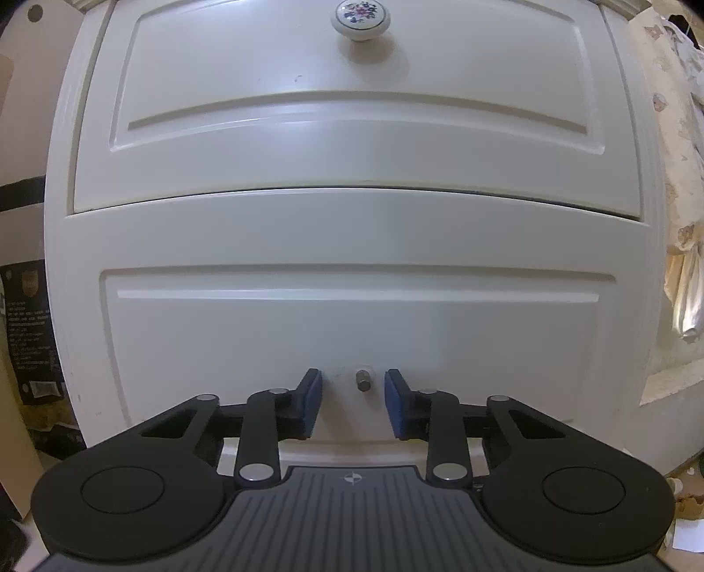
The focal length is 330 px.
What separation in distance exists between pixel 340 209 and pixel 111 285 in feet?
0.483

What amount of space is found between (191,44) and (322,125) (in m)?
0.110

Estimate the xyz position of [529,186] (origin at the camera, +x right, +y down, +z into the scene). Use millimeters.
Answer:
(99, -62, 158)

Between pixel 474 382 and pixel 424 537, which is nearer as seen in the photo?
pixel 424 537

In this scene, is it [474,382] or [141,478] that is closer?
[141,478]

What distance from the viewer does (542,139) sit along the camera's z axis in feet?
0.502

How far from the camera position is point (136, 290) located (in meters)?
0.165

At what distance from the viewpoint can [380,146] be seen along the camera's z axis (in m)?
0.155

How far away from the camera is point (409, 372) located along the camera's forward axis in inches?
6.78

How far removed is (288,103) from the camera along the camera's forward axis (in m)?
0.151

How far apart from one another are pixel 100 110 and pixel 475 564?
0.912 ft

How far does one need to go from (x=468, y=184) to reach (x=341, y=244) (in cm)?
7.4

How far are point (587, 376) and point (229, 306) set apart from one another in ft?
0.747

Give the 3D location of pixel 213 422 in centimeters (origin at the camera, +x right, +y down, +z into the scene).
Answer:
(-4.2, 3.7, 8.7)

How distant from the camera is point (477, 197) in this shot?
15.6 cm

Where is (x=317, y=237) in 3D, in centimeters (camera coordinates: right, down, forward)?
(-1.7, -3.0, 16.0)

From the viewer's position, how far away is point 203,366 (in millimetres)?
172

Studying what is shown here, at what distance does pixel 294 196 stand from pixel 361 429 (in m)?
0.132

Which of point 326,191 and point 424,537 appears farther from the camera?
point 326,191

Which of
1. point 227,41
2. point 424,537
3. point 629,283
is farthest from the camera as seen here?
point 629,283

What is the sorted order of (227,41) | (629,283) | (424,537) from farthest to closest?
(629,283)
(227,41)
(424,537)

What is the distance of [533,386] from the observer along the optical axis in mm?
175

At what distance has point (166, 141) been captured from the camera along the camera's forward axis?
0.153 metres
